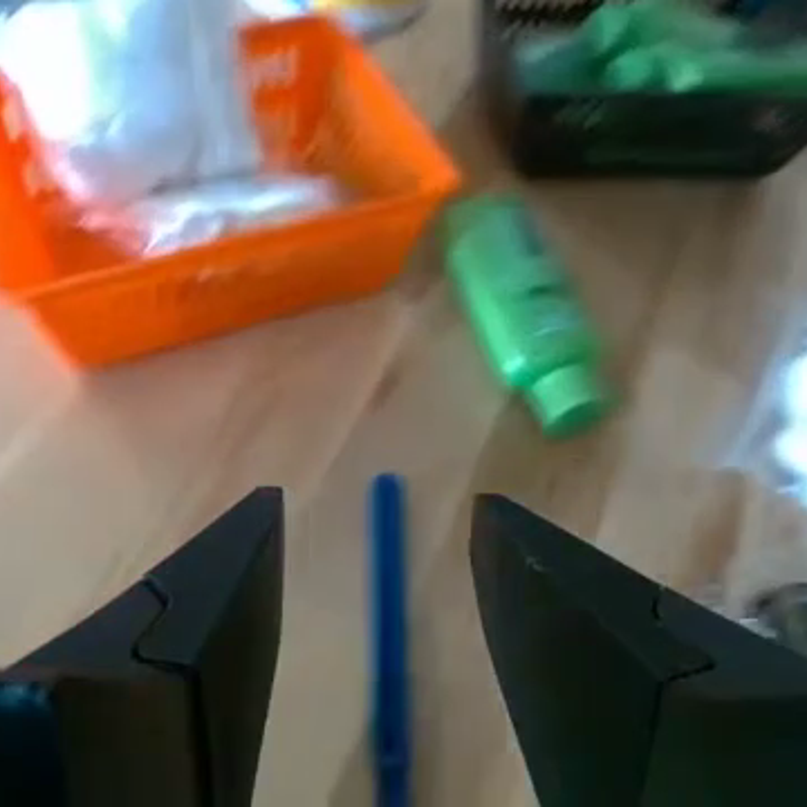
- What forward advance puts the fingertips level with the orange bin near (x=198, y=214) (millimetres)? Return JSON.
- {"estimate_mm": 141}
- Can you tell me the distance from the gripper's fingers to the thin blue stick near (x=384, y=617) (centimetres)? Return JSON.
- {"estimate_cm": 11.4}
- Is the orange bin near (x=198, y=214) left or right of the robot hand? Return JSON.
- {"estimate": "left"}
